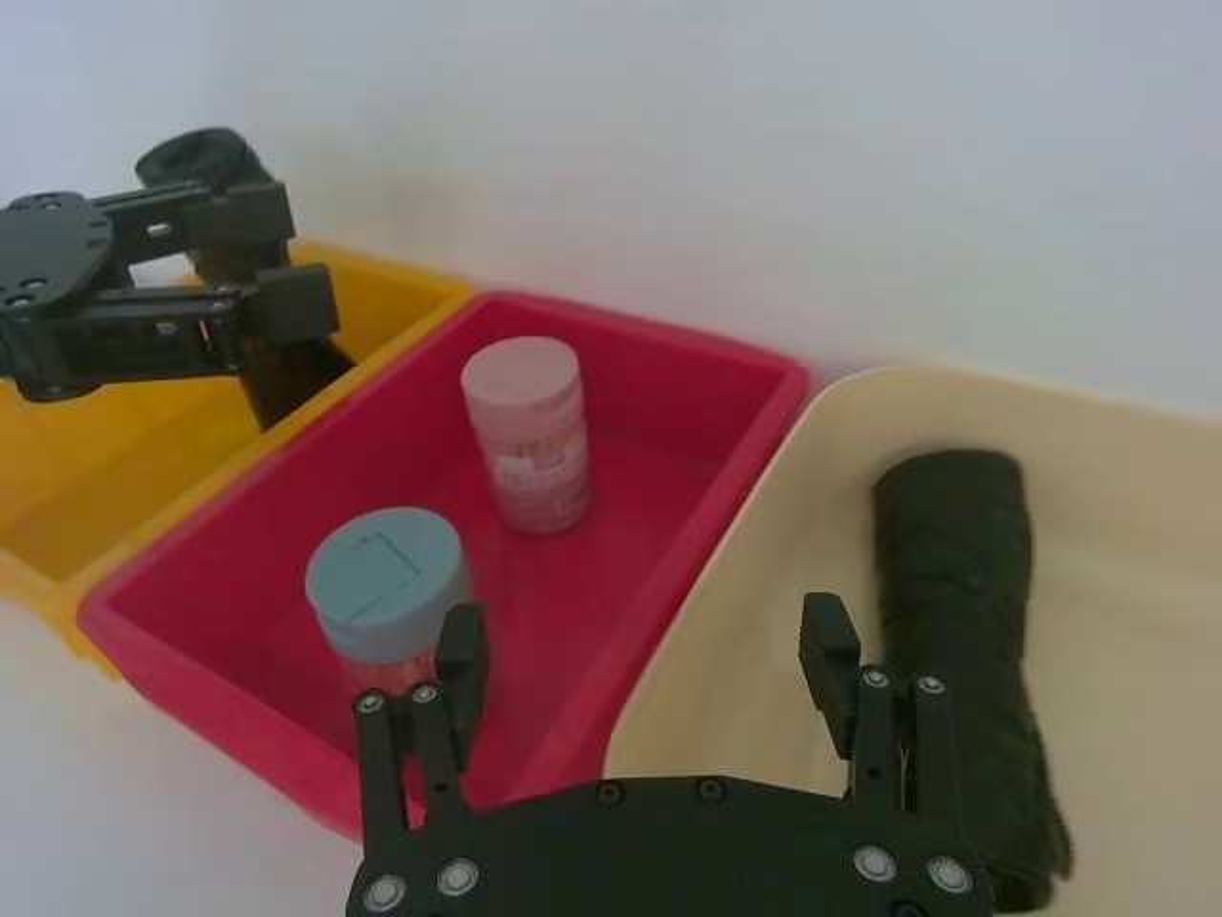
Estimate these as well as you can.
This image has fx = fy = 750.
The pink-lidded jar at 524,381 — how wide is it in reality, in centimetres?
4.6 centimetres or so.

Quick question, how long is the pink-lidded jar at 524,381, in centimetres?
Maybe 8.9 centimetres.

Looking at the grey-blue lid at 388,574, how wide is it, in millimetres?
Roughly 46 millimetres.

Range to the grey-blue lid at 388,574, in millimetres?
It's roughly 234 millimetres from the lens.

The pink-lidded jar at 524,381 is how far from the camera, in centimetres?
Roughly 31.2 centimetres from the viewpoint.

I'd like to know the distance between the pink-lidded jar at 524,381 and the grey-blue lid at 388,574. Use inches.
Straight line: 4.3 inches.

